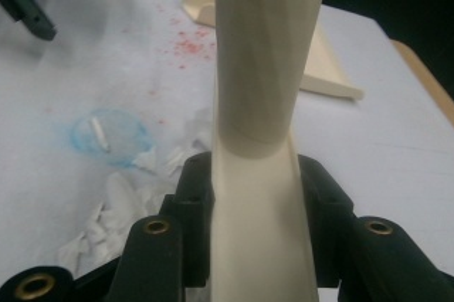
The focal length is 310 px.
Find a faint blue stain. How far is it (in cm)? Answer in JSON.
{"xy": [126, 133], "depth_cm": 20.0}
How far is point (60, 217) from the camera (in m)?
0.156
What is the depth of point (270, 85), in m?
0.083
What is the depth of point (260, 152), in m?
0.099
